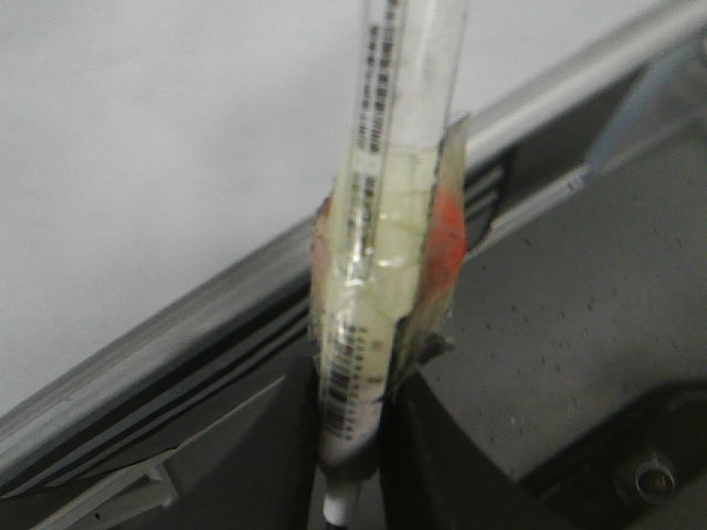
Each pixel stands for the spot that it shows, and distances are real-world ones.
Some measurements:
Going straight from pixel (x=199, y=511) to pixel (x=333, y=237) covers 4.0 centimeters.
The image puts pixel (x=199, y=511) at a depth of 6.4 centimeters.
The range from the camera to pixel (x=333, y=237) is 8.3 centimeters.
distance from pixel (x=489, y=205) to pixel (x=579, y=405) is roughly 65.2 centimeters
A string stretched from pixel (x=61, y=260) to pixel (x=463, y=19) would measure 14.8 centimeters.
